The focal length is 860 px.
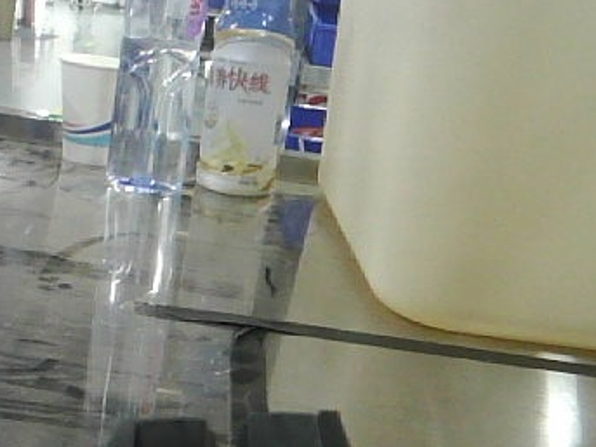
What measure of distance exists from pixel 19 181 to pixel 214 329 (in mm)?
268

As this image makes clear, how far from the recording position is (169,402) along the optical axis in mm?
337

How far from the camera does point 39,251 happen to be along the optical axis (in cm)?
48.0

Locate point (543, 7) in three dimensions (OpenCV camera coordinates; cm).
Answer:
(11.2, -9.9, 41.5)

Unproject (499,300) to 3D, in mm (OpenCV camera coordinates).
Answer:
(105, 40, 458)

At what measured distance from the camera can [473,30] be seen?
0.42 metres

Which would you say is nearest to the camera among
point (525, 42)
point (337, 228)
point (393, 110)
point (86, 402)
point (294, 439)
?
point (294, 439)

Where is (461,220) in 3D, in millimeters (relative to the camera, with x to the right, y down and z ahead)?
(83, -1, 448)

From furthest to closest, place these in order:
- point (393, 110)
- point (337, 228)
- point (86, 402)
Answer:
point (337, 228)
point (393, 110)
point (86, 402)

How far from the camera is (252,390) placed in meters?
0.36

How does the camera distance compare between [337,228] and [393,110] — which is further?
[337,228]

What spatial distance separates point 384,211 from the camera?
0.49 metres

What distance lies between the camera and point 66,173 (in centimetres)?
65.8

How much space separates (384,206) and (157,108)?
0.22 meters

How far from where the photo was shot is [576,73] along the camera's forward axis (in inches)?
16.72

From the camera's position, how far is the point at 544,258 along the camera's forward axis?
453 millimetres

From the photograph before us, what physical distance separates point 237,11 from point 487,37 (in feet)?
0.87

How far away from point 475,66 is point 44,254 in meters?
0.25

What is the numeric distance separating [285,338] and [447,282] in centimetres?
9.5

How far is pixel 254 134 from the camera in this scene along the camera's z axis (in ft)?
2.18

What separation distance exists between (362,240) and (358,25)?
0.17m

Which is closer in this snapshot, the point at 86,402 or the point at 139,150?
the point at 86,402

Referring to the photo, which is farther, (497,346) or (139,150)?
(139,150)
